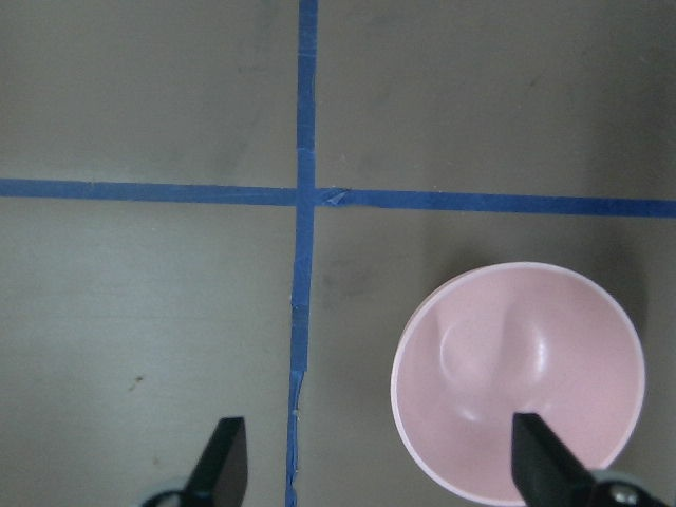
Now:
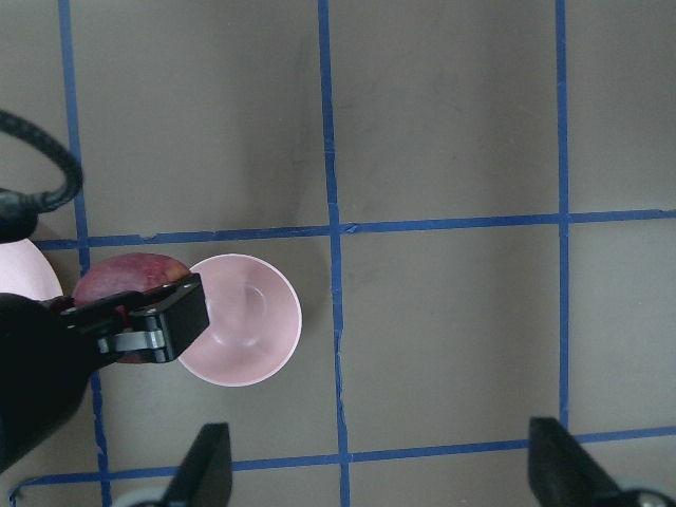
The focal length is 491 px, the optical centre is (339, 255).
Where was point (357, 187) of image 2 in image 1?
[351, 123]
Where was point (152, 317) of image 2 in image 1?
moved
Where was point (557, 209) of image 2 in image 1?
out of view
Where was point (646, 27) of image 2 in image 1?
out of view
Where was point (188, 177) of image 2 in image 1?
[51, 82]
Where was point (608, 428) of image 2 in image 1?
out of view
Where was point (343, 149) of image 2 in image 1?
[332, 50]
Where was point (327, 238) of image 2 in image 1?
[291, 210]
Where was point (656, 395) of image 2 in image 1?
out of view
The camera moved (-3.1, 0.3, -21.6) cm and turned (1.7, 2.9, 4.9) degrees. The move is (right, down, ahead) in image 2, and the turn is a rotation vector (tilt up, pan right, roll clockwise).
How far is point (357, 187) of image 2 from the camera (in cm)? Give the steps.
In image 1: (351, 123)
Lens distortion: small
Without the rotation = (351, 123) rotated by (-1.7, -2.9, -4.9) degrees = (316, 139)
Disparity in y = 139 - 187 = -48 px
Pixels from centre = 139 - 255 = -116 px
Depth = (focal length * move down - pixels from centre * move ahead) / disparity = (491 * 0.3 - (-116) * (-21.6)) / (-48) = (147.3 - 2505.6) / (-48) = -2358.3 / (-48) = 49.1 cm
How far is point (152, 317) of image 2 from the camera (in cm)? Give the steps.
In image 1: it moved, so can't triangulate
Estimated depth ≈ 25.5 cm
